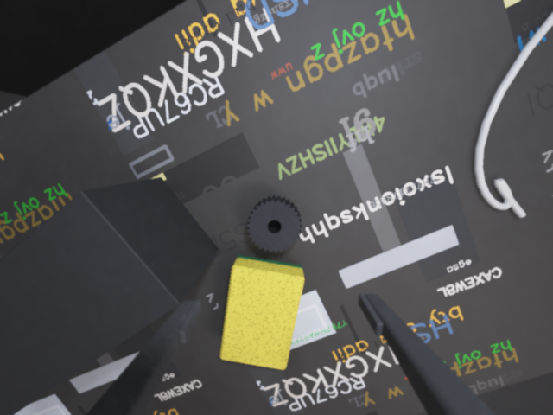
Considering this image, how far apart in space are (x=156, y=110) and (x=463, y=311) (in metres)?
0.382

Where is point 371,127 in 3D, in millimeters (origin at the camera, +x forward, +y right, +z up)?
(225, 89, 75)

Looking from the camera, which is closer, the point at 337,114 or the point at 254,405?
the point at 337,114

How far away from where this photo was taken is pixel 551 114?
0.217 metres

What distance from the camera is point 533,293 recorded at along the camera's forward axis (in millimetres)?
255

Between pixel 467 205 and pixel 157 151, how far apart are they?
311 mm

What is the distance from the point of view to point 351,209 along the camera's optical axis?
24.3 centimetres

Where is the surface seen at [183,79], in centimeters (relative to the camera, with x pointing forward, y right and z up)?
(22.2, -8.6, 11.9)

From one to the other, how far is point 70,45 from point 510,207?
3.068 ft

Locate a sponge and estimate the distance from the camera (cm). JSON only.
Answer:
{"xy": [261, 311], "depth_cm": 24.0}

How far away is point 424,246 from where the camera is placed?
24.8 cm

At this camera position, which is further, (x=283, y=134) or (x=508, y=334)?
(x=508, y=334)

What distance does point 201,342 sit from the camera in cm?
28.3

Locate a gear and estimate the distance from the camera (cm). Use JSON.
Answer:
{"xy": [273, 233], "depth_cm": 22.8}

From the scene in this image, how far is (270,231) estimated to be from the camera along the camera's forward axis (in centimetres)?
23.0

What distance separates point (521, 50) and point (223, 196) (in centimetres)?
29.6

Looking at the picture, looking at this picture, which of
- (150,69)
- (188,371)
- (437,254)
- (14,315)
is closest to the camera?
(14,315)

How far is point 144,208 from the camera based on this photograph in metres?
0.190

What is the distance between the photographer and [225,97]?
22.4cm
